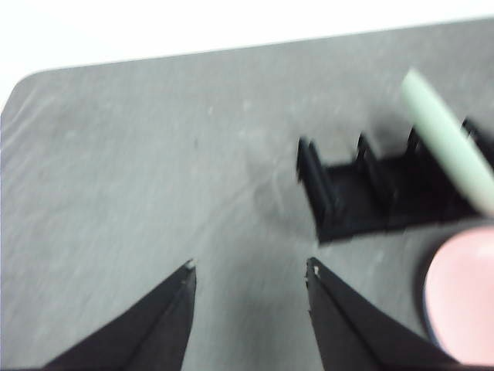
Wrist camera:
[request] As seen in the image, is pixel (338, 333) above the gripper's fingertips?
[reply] no
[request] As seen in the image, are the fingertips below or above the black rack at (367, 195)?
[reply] below
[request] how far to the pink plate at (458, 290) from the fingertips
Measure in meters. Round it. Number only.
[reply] 0.35
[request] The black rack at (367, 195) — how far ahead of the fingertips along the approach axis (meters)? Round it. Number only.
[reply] 0.33
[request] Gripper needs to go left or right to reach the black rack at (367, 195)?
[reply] right
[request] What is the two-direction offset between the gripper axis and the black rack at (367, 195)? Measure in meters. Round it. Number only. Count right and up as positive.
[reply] [0.15, -0.11]
